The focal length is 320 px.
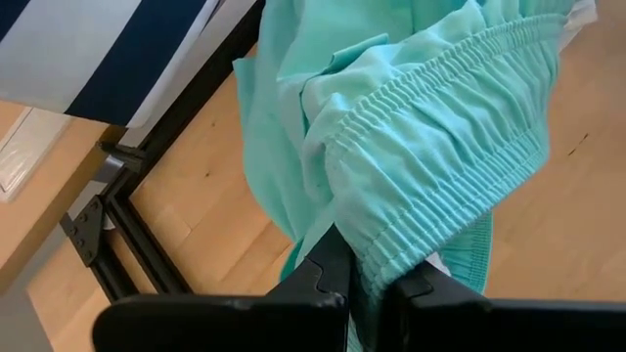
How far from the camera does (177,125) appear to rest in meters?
0.37

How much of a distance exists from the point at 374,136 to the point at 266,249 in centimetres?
25.6

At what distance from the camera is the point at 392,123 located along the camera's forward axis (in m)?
0.08

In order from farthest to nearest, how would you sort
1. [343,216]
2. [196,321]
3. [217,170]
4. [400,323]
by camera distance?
[217,170], [343,216], [400,323], [196,321]

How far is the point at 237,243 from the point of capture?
12.87 inches

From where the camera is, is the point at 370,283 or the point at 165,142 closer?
the point at 370,283

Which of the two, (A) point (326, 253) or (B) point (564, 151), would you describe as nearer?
(A) point (326, 253)

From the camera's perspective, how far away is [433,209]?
0.07m

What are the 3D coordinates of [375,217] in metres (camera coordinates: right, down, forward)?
(0.014, 0.009, 0.075)

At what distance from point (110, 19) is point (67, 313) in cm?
34.6

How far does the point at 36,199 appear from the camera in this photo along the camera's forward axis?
1.289ft

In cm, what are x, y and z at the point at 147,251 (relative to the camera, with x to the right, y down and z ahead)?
(-18.6, 8.0, 34.7)

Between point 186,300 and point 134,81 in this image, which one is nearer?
point 186,300

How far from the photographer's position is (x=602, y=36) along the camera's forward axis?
0.839 feet

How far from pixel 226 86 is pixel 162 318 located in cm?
35.9

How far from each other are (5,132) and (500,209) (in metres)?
0.61

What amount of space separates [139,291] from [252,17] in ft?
1.09

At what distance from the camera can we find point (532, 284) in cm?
24.3

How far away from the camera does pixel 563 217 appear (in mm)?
243

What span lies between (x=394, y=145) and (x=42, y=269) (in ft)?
1.68

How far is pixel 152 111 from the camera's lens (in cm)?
35.0

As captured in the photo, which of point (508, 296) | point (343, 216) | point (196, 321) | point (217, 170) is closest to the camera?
point (196, 321)

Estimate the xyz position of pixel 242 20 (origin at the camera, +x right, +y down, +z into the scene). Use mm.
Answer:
(-83, -179, 354)
